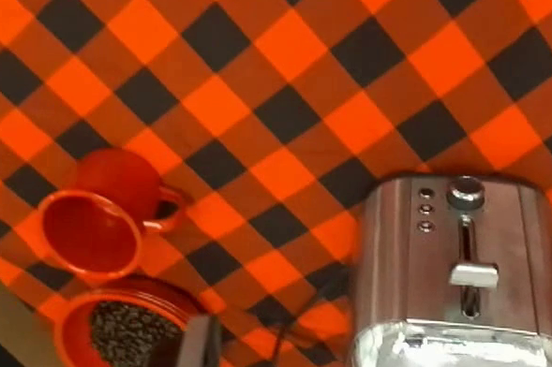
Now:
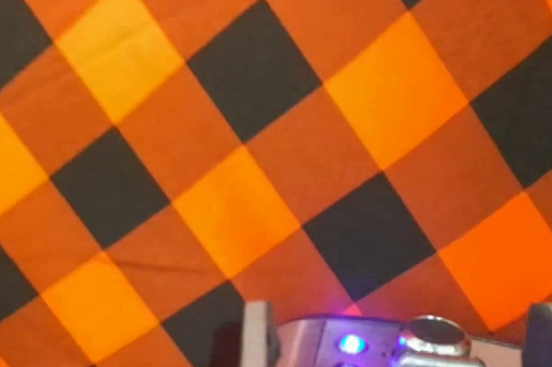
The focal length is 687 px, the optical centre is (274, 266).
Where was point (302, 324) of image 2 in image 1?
[397, 182]
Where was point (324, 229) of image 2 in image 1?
[407, 128]
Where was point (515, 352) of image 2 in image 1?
[507, 187]
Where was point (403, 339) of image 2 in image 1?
[451, 189]
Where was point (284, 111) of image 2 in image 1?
[384, 72]
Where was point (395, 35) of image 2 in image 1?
[445, 31]
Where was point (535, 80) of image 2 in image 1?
[519, 50]
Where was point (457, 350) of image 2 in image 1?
[478, 196]
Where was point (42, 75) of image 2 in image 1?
[245, 59]
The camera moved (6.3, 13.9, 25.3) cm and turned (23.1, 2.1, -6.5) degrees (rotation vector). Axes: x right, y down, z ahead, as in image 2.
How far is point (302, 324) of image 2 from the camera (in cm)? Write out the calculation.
In image 1: (397, 182)
Lens distortion: small
Corrected for the turn = (397, 182) rotated by (-23.1, -2.1, 6.5) degrees = (368, 478)
Disparity in y = 478 - 324 = 154 px
Pixels from centre = 478 - 266 = 212 px
Depth = (focal length * move down - pixels from centre * move ahead) / disparity = (687 * 13.9 - 212 * 25.3) / 154 = (9549.3 - 5363.6) / 154 = 4185.7 / 154 = 27.2 cm
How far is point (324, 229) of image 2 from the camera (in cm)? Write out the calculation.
In image 1: (407, 128)
Lens distortion: small
Corrected for the turn = (407, 128) rotated by (-23.1, -2.1, 6.5) degrees = (380, 423)
Disparity in y = 423 - 229 = 194 px
Pixels from centre = 423 - 266 = 157 px
Depth = (focal length * move down - pixels from centre * move ahead) / disparity = (687 * 13.9 - 157 * 25.3) / 194 = (9549.3 - 3972.1) / 194 = 5577.2 / 194 = 28.7 cm
